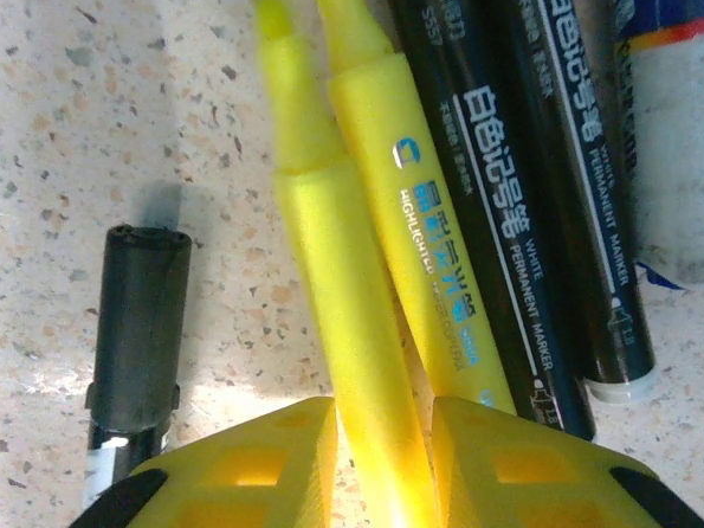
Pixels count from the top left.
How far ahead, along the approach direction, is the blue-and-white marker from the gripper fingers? 1.0 centimeters
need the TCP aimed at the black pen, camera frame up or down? Up
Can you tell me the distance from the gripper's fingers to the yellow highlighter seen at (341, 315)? 2.6 centimeters
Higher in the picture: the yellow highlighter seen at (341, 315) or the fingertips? The yellow highlighter seen at (341, 315)
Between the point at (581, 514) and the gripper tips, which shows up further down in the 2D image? The point at (581, 514)
